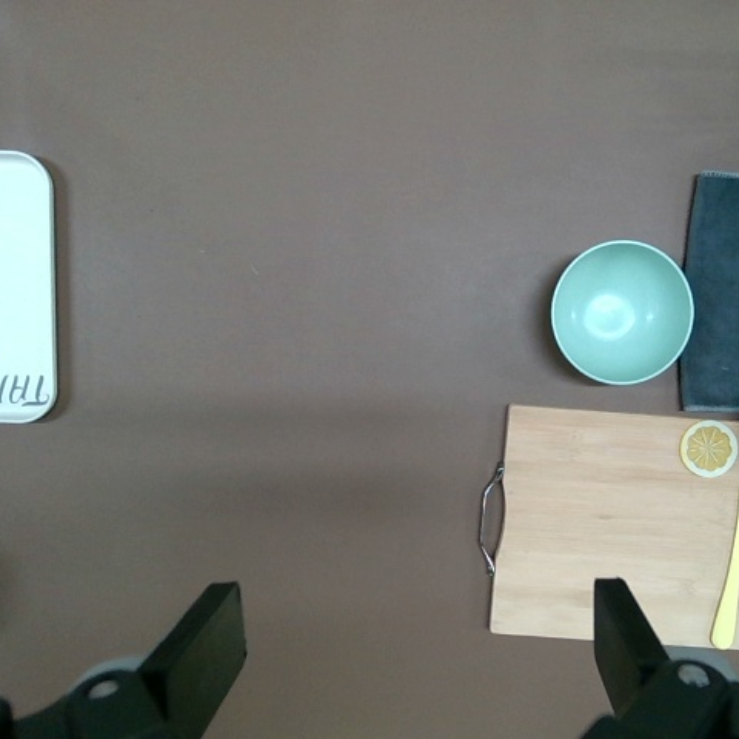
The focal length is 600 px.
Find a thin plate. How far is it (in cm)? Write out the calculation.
Position in the image: (10, 245)
Edges: (10, 151), (10, 422)
Size in the image = 422 − 151 = 271 px
Real size ≈ 26.6 cm
Depth = focal length × real size ÷ size in the image = 600 × 26.6 ÷ 271 = 58.9 cm
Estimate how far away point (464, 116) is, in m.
0.581
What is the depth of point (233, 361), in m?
0.594
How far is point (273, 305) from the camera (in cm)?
59.1
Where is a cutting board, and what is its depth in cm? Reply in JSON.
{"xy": [604, 501], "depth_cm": 59.8}
